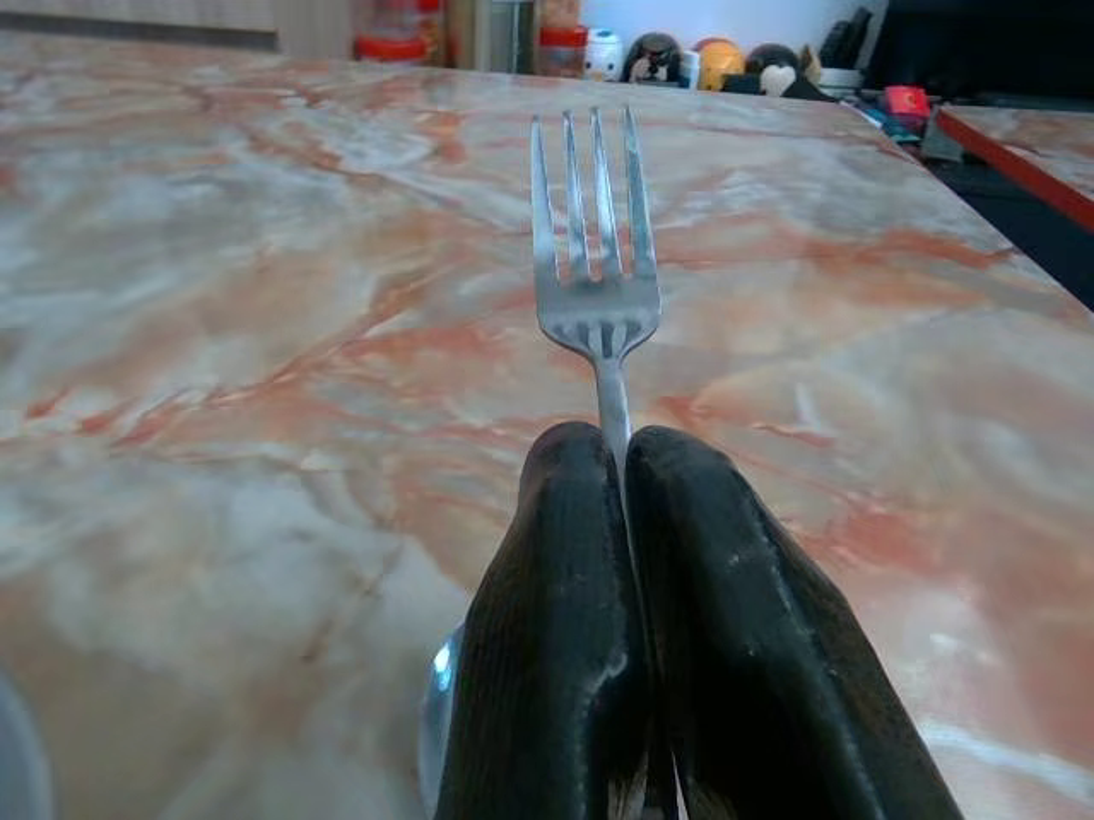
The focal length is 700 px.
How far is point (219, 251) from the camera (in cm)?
35.0
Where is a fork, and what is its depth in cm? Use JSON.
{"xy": [602, 316], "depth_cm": 13.1}
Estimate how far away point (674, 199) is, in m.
0.467
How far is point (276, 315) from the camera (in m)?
0.304
